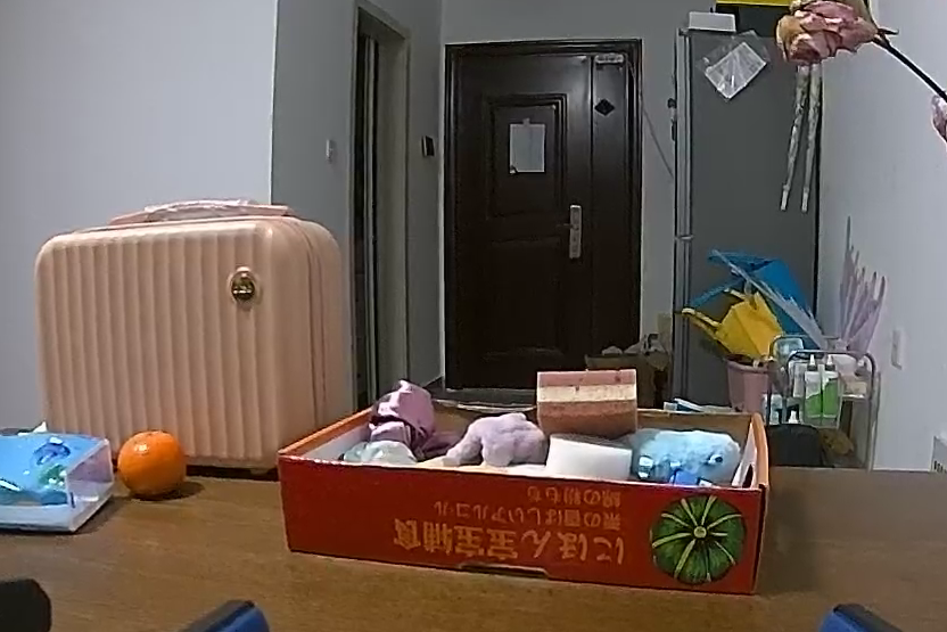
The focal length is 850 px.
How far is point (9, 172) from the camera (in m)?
3.004
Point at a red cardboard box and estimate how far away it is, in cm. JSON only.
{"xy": [661, 536], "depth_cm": 52.0}
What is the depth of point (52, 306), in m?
0.743
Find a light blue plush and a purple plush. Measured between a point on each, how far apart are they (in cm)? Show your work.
Light blue plush: pixel (661, 454), depth ≈ 59.1 cm
Purple plush: pixel (503, 440), depth ≈ 63.7 cm
Difference across the image ≈ 11.3 cm
Depth difference = 63.7 − 59.1 = 4.6 cm
Total distance = √(difference across the image² + depth difference²) = √(11.3² + 4.6²) = 12.2 cm
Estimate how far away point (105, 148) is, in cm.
293.4
